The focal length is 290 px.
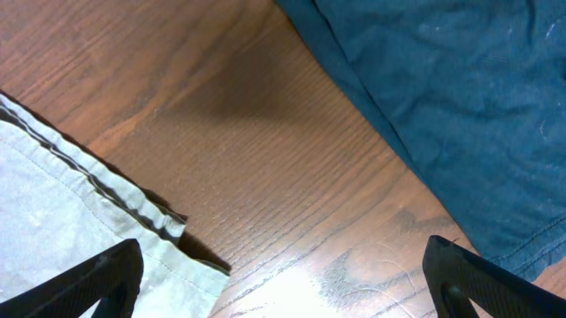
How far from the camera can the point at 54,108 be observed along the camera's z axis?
0.239 m

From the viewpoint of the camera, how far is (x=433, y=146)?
8.93 inches

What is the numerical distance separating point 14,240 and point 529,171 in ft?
1.381

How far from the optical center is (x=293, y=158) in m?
0.232

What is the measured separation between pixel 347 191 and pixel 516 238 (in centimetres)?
13.7

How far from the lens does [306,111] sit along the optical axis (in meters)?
0.233

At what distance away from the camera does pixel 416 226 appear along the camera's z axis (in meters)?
0.228

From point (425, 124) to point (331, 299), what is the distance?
158mm

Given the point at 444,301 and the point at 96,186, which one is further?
the point at 96,186

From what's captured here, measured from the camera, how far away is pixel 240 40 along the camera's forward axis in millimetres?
237

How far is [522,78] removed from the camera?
0.227 meters

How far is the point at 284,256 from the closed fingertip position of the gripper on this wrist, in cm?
14.2

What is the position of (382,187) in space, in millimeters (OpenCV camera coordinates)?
(82, 24, 229)

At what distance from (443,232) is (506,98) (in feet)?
0.389

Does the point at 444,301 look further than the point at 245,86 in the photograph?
No

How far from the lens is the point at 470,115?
0.745 ft

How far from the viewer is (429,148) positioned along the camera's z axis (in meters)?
0.227

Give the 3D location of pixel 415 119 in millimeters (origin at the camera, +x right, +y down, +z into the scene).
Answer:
(108, -30, 228)

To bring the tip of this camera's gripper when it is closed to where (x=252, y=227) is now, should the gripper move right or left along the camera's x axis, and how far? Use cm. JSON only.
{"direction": "left", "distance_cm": 2.2}

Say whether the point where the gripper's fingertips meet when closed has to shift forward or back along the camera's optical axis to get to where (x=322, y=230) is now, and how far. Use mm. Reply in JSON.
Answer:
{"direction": "forward", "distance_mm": 135}

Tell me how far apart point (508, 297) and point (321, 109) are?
0.186 metres

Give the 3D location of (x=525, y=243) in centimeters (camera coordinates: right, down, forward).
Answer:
(19.3, 6.7, 22.3)

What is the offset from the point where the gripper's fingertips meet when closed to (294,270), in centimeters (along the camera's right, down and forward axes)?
(1.1, 5.5, 13.4)

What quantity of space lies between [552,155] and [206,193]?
10.89 inches

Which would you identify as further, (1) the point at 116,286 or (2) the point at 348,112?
(2) the point at 348,112
